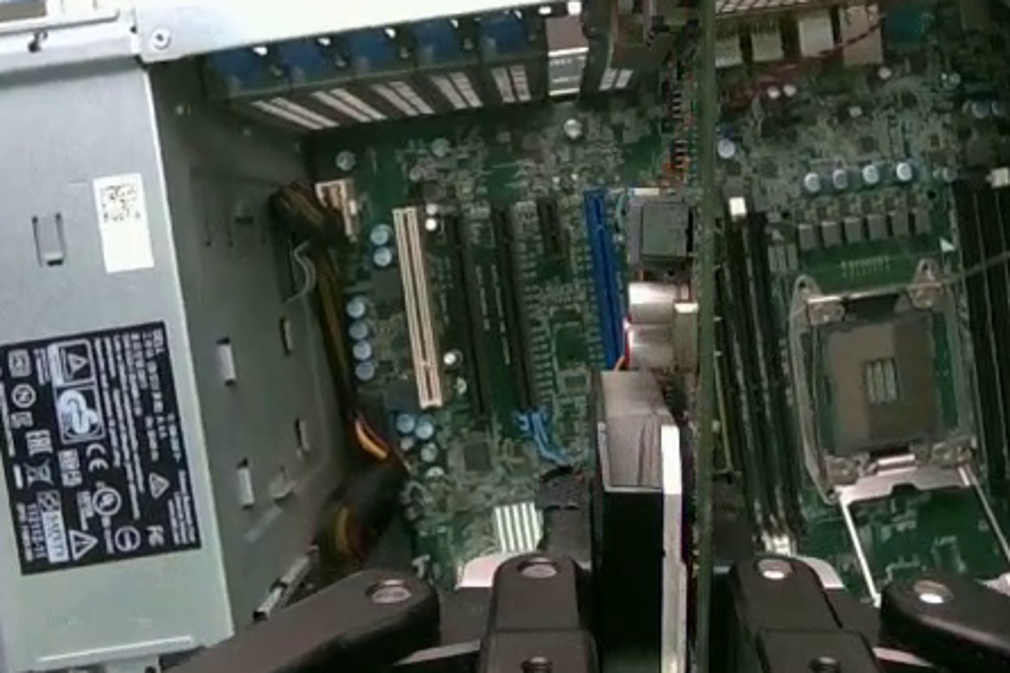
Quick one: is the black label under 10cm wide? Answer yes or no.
yes
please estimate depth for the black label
about 24.4cm
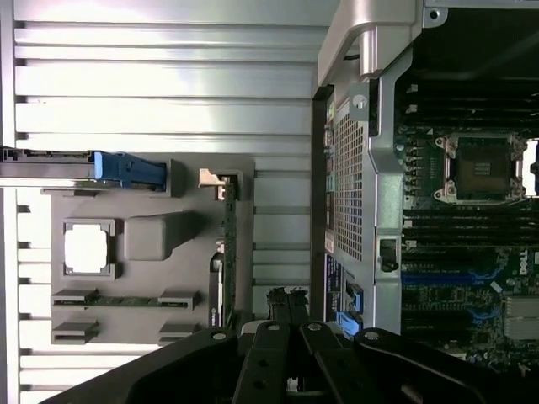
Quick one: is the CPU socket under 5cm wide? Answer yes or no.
no
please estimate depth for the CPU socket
about 34.6cm
